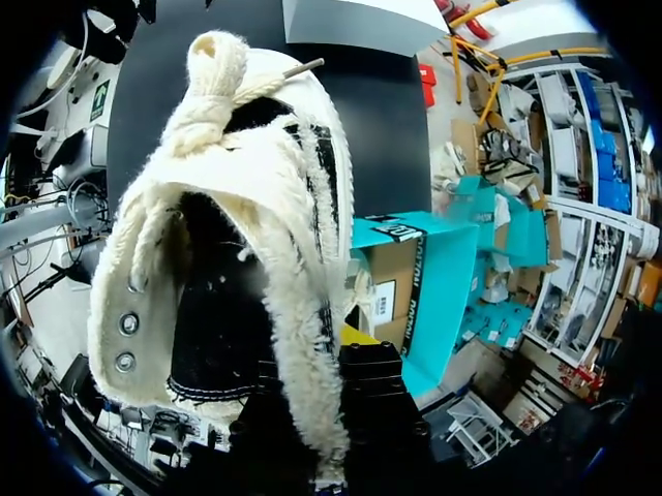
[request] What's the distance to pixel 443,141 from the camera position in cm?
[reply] 127.0
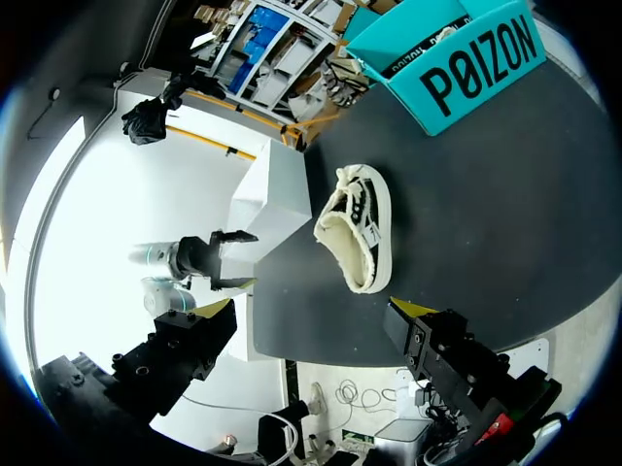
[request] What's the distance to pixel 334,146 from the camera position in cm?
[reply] 57.4
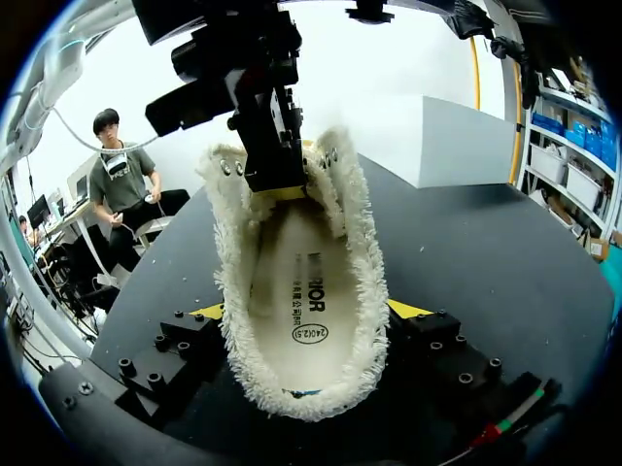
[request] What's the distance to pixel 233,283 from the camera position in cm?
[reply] 8.8
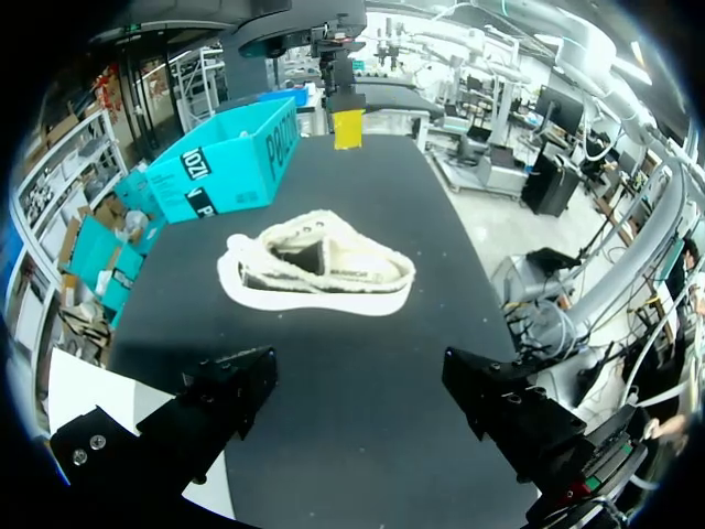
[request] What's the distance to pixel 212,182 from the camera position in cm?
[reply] 36.2
